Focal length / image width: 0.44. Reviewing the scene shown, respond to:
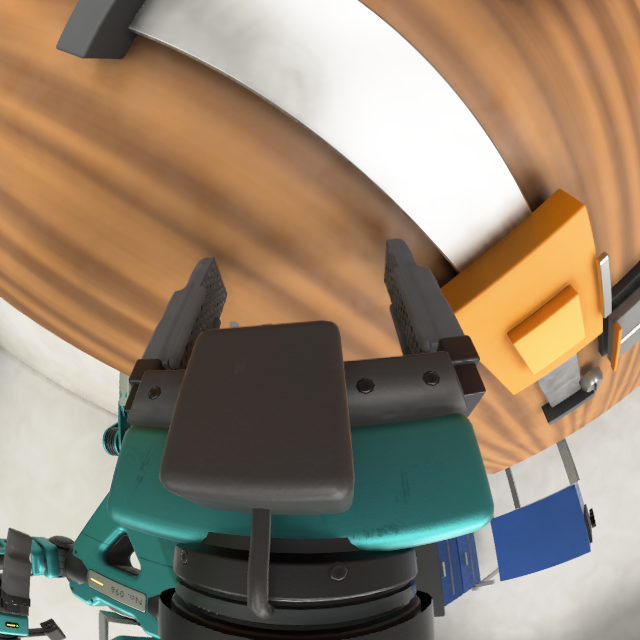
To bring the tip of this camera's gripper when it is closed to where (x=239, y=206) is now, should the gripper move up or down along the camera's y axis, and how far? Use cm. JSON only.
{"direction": "up", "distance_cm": 3.4}

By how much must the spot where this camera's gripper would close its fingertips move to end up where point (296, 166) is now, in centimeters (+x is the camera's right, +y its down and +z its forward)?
(-0.1, -5.0, -2.5)

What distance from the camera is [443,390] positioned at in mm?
66

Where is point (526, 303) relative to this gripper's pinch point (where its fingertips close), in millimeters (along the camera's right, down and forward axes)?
(144, 19, -7)

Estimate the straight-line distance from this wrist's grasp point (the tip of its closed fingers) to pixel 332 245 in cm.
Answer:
2.5

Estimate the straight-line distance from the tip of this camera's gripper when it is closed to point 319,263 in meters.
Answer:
0.021

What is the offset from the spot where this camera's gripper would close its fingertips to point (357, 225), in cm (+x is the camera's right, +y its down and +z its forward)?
(3.2, -2.5, 0.0)

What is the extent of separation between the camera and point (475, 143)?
0.350 ft

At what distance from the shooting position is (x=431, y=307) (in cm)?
10.1

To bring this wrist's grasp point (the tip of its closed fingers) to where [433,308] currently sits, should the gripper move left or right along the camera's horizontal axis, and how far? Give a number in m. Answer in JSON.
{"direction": "right", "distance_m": 0.054}

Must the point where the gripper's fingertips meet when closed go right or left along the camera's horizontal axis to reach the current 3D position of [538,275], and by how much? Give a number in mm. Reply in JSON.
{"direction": "right", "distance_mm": 142}

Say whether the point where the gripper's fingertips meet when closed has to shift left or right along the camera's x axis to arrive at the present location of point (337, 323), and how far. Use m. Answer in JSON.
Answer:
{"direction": "right", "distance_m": 0.024}

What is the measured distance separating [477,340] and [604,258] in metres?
0.111

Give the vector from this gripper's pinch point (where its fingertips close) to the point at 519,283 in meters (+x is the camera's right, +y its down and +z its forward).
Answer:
(0.129, 0.008, -0.018)

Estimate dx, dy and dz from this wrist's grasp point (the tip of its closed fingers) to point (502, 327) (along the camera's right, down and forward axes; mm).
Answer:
(134, 35, 8)

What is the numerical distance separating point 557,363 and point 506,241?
0.530 ft

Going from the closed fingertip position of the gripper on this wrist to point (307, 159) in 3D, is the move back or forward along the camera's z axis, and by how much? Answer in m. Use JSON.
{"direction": "back", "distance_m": 0.027}

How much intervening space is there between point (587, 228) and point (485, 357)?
119mm

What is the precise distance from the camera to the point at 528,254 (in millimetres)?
124

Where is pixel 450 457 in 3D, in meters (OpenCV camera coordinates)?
(0.029, 0.030, 0.052)
